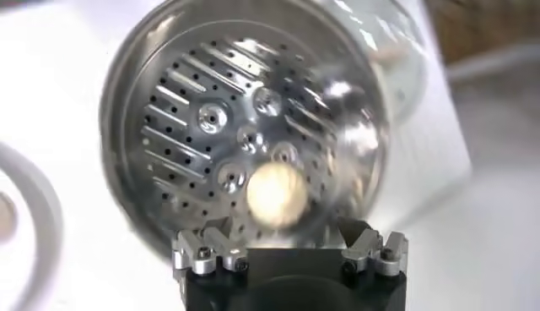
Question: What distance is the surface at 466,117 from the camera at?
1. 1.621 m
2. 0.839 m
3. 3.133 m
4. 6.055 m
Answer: 2

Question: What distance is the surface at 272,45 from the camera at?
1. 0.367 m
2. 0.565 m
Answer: 1

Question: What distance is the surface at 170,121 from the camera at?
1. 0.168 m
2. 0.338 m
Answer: 2

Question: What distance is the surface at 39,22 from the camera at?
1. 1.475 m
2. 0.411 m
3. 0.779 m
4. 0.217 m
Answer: 2

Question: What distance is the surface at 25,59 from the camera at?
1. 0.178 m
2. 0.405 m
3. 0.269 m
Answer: 2

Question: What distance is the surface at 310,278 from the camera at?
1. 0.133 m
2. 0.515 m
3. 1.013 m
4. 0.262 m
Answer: 1

